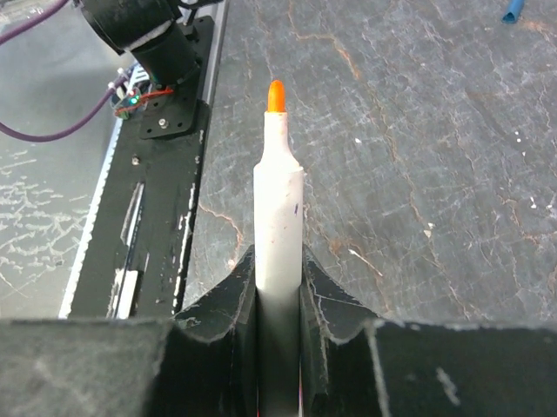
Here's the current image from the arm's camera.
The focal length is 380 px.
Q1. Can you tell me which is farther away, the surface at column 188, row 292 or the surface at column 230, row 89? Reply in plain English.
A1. The surface at column 230, row 89 lies farther out.

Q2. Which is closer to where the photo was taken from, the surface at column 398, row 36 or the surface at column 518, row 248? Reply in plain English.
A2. I'd say the surface at column 518, row 248.

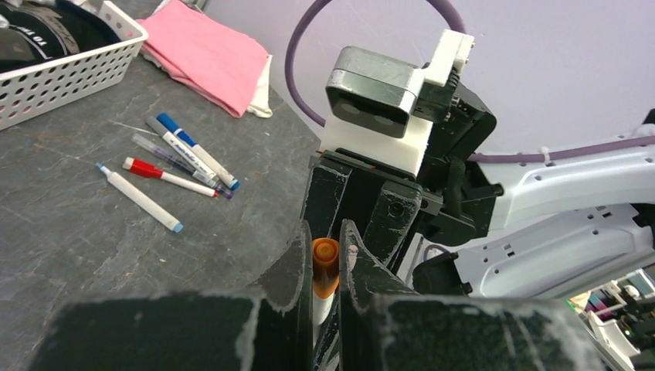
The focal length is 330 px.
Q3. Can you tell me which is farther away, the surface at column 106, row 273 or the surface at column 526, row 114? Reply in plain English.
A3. The surface at column 526, row 114 lies farther out.

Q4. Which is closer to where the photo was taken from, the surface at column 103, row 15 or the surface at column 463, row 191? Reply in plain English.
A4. I'd say the surface at column 463, row 191.

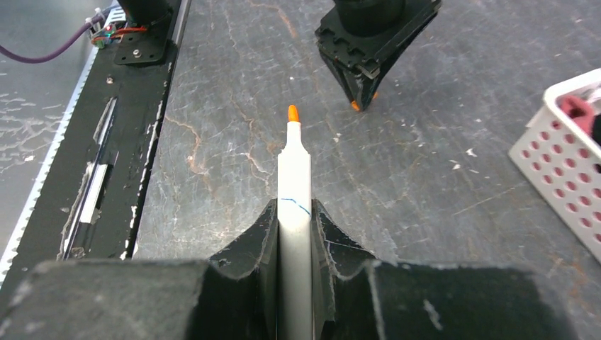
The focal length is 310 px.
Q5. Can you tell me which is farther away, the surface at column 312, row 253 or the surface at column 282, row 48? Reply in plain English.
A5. The surface at column 282, row 48 lies farther out.

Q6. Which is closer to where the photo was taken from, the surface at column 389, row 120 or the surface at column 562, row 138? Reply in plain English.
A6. I'd say the surface at column 562, row 138.

